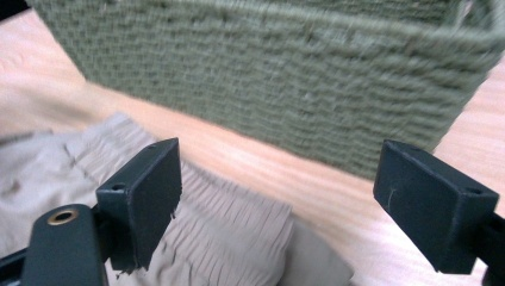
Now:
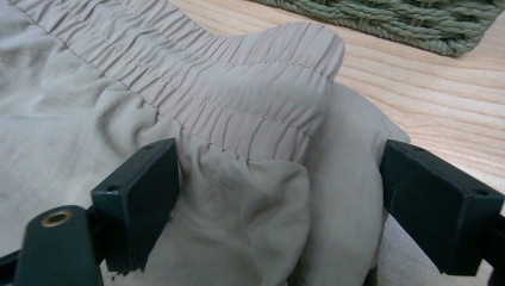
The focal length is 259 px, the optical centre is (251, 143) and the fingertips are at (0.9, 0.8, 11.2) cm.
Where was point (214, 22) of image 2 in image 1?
[221, 157]
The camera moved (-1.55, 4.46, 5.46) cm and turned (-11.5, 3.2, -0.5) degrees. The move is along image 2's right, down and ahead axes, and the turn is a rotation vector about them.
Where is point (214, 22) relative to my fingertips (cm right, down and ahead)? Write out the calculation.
Same point in image 1: (221, 157)
Lens distortion: small
Without the rotation = (221, 157) rotated by (11.5, -3.2, 0.5) degrees = (206, 104)
Disparity in y = 104 - 22 = 82 px
Pixels from centre = 104 - 143 = -39 px
Depth = (focal length * move down - pixels from centre * move ahead) / disparity = (259 * 4.46 - (-39) * 5.46) / 82 = (1155.14 - (-212.94)) / 82 = 1368.08 / 82 = 16.7 cm
Right of the camera = (x - centre x) * depth / focal length = (214 - 251) * 16.7 / 259 = -2.4 cm
Down from the camera = (y - centre y) * depth / focal length = (22 - 143) * 16.7 / 259 = -7.8 cm
Offset = (right, down, depth) - fingertips = (-2.4, -7.8, 16.7) - (0.9, 0.8, 11.2) = (-3.3, -8.6, 5.5) cm
Would the fingertips close on that exact spot? no
